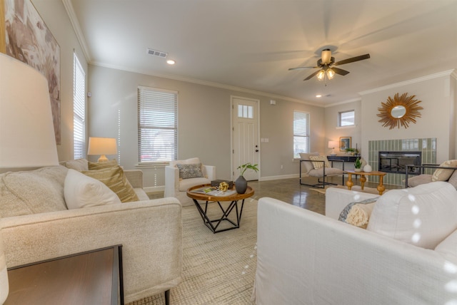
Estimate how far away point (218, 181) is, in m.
2.461
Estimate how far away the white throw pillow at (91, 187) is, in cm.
99.8
